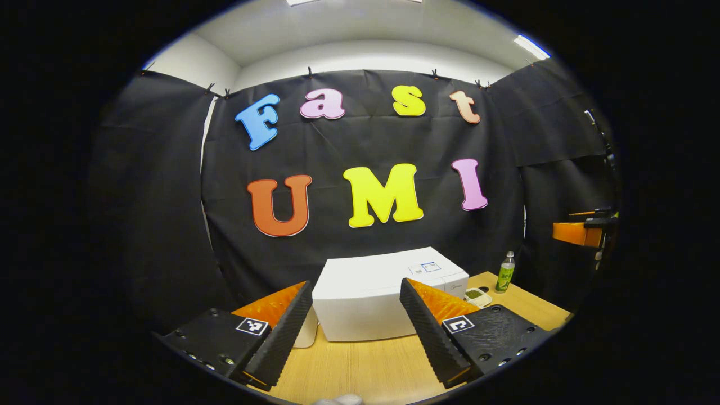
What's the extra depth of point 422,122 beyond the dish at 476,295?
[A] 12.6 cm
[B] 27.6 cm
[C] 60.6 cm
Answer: [B] 27.6 cm
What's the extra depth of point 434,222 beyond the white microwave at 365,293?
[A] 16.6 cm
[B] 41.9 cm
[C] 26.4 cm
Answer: [B] 41.9 cm
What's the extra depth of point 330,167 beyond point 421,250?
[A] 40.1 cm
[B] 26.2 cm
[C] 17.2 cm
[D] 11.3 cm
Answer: [C] 17.2 cm
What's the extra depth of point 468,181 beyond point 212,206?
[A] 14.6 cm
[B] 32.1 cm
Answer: [A] 14.6 cm
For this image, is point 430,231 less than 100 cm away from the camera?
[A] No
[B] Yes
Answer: [B] Yes
